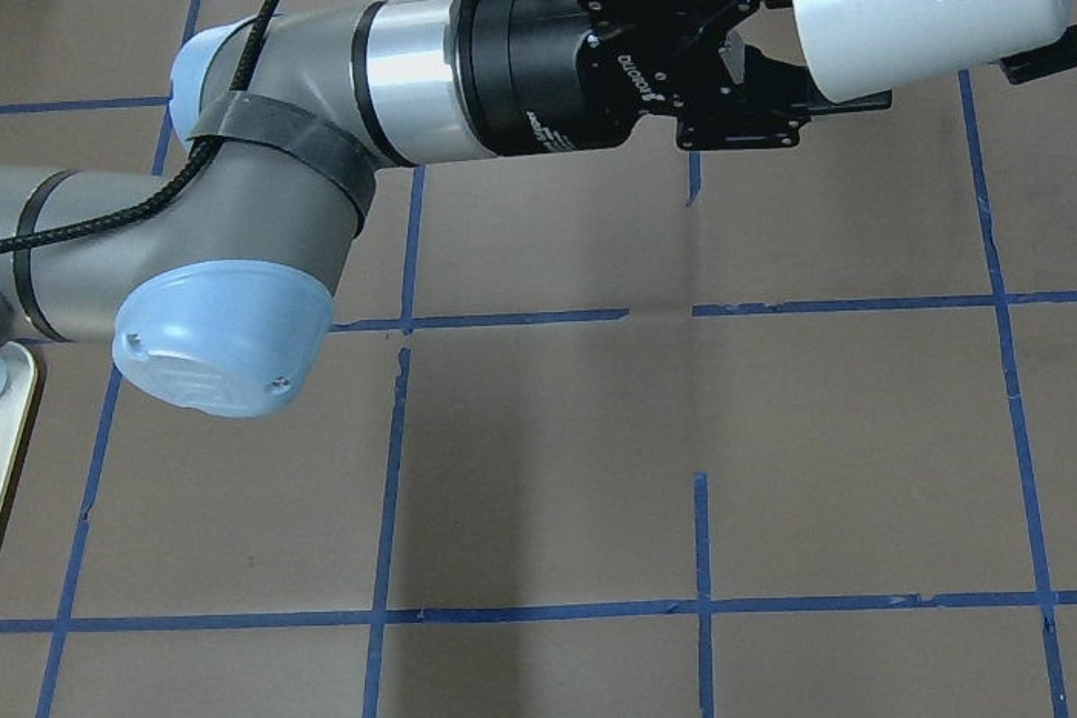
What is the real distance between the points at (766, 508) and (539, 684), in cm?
21.0
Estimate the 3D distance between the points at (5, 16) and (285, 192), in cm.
82.5
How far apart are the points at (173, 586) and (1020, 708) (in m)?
0.62
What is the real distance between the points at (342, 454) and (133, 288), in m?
0.44
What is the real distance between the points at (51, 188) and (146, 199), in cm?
4.5
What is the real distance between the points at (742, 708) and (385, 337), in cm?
41.1
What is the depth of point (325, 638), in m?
0.79
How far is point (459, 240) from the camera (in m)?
0.92
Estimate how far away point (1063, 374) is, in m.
0.84
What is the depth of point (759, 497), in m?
0.82
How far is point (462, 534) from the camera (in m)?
0.82
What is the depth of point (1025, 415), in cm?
83.1
